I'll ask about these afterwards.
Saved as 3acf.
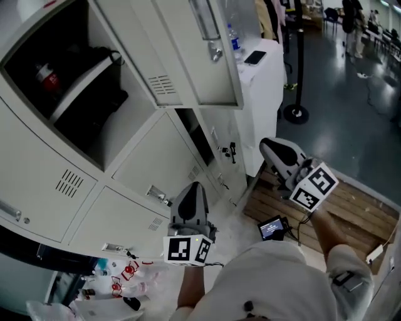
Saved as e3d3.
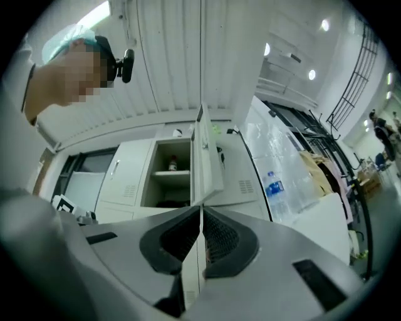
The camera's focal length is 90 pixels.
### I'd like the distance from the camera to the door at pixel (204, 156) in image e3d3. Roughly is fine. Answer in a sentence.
The camera sees the door at pixel (204, 156) in image e3d3 at a depth of 1 foot.

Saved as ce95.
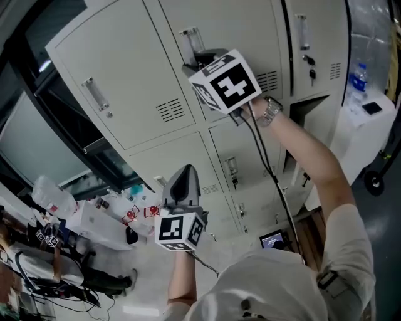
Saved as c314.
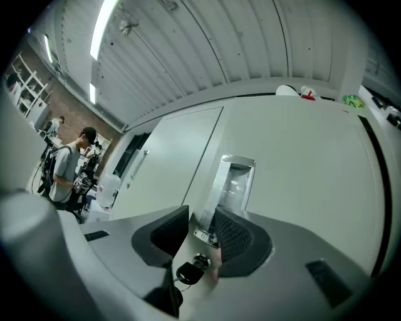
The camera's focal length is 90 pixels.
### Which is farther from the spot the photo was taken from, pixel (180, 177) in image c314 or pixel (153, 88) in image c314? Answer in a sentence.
Of pixel (180, 177) in image c314 and pixel (153, 88) in image c314, the more distant from the viewpoint is pixel (153, 88) in image c314.

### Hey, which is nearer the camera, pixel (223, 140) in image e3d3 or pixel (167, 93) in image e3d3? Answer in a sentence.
When pixel (223, 140) in image e3d3 and pixel (167, 93) in image e3d3 are compared by distance to the camera, the closer is pixel (223, 140) in image e3d3.

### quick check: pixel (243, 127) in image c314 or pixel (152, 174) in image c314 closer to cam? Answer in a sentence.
Between pixel (243, 127) in image c314 and pixel (152, 174) in image c314, the lens is nearest to pixel (243, 127) in image c314.

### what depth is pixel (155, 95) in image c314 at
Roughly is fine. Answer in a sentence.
The camera sees pixel (155, 95) in image c314 at a depth of 5 feet.

